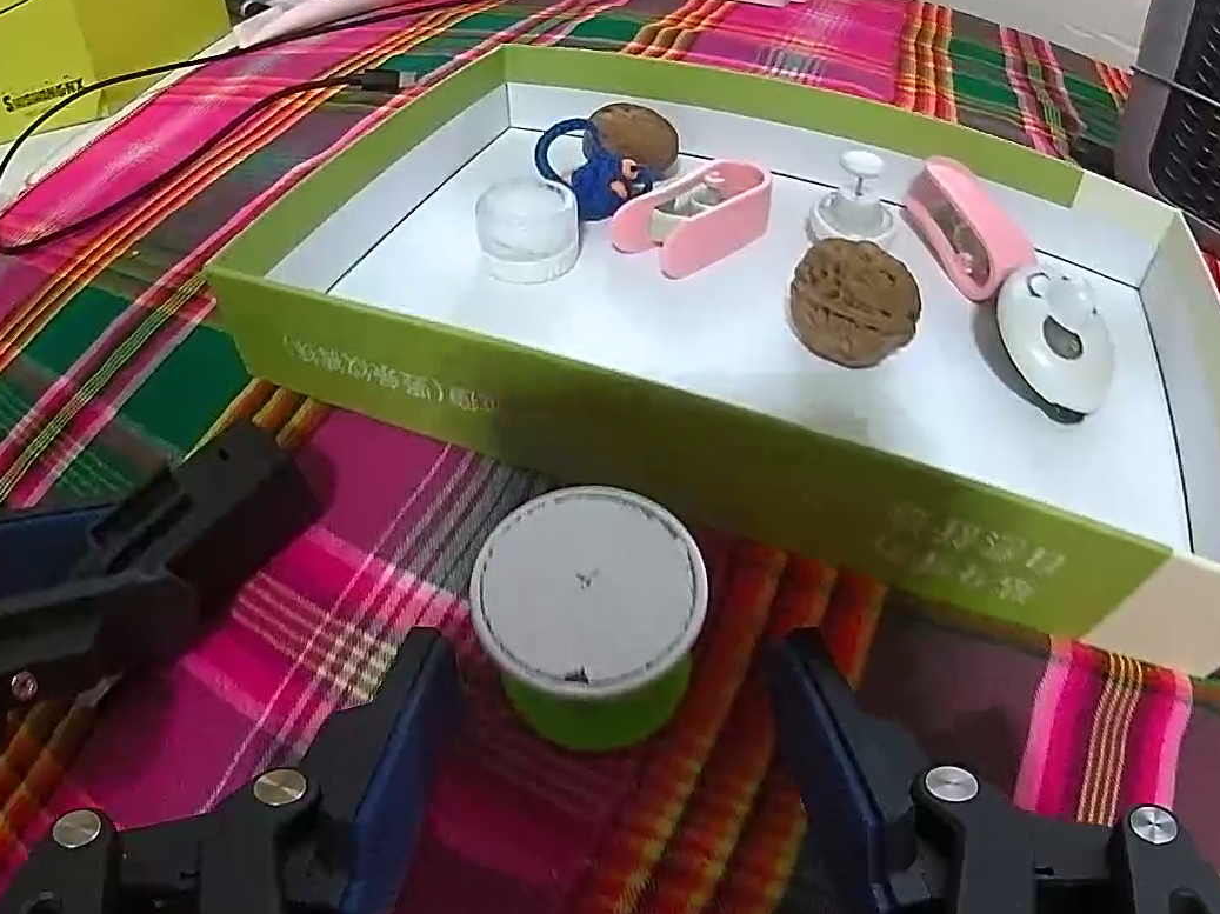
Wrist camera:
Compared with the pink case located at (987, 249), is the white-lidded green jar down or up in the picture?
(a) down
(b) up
a
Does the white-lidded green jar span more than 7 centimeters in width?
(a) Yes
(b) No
b
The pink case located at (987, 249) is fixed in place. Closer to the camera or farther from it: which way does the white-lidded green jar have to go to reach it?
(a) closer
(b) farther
b
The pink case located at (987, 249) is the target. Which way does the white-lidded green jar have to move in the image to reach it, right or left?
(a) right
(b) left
a
